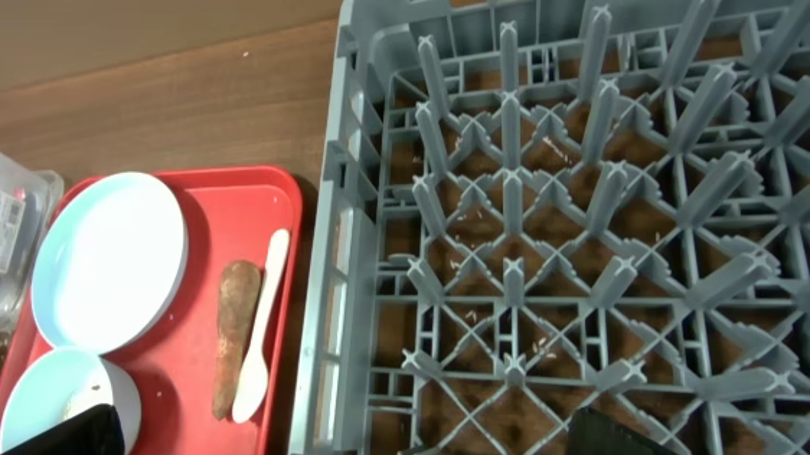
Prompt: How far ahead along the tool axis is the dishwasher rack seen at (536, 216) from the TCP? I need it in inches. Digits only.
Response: 9.8

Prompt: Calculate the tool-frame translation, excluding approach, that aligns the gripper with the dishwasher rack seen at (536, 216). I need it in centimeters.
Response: 13.8 to the right, 4.2 down

